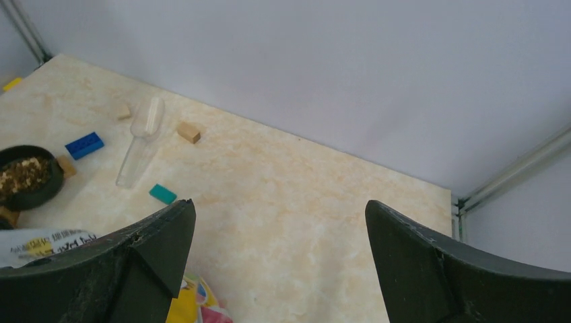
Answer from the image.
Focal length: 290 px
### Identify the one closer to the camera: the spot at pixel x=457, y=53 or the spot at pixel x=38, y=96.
the spot at pixel x=457, y=53

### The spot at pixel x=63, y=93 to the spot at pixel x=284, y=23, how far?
about 58.4 cm

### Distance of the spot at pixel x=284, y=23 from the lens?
about 53.7 cm

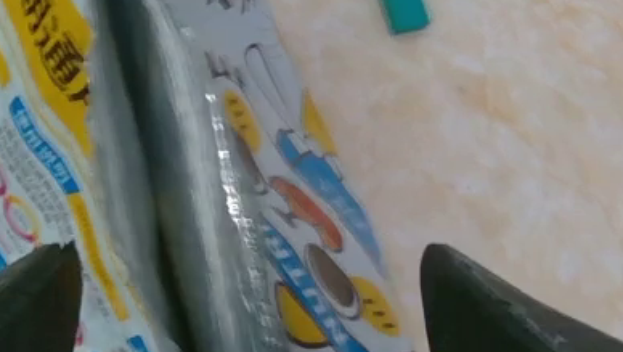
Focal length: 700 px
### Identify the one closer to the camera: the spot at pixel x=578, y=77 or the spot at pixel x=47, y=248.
the spot at pixel x=47, y=248

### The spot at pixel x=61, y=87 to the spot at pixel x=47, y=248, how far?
about 5.7 cm

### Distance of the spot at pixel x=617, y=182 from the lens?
about 48.4 cm

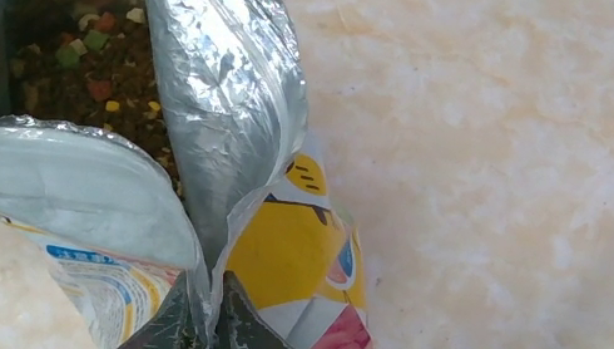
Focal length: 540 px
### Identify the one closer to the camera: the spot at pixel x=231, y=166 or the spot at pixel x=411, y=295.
the spot at pixel x=231, y=166

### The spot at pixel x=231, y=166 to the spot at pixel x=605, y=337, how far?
about 36.5 cm

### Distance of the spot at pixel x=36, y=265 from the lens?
about 39.0 cm

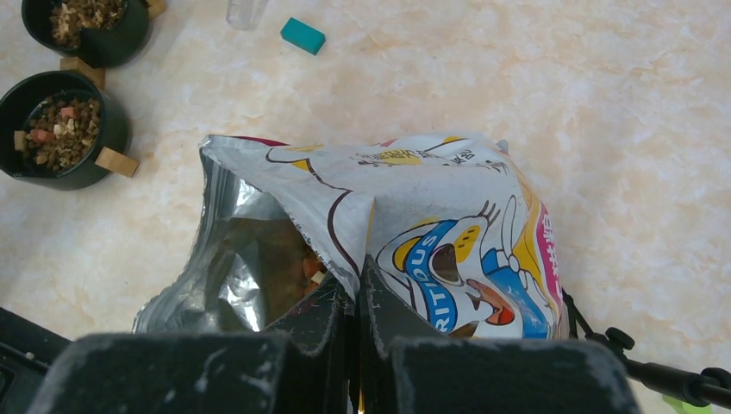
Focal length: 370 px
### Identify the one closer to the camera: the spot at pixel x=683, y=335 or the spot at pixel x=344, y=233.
the spot at pixel x=344, y=233

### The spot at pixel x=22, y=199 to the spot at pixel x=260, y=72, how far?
about 32.0 cm

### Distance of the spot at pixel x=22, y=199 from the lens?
about 43.7 cm

